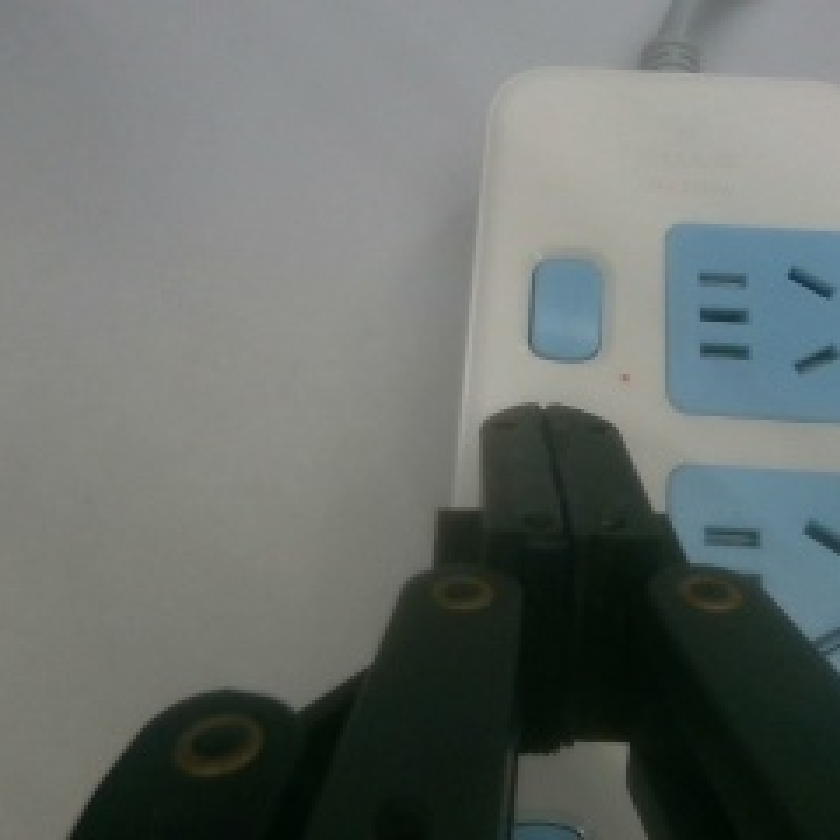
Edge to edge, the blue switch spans 0.011 m.
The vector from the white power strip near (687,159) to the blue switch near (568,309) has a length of 0.037 m.
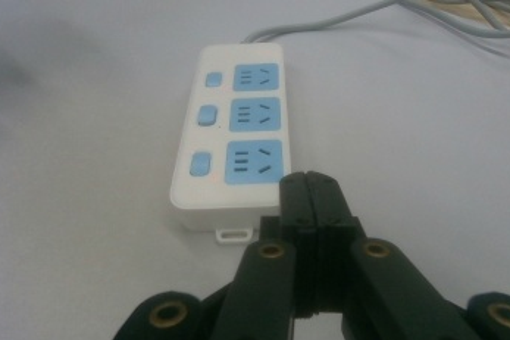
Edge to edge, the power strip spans 0.075 m.
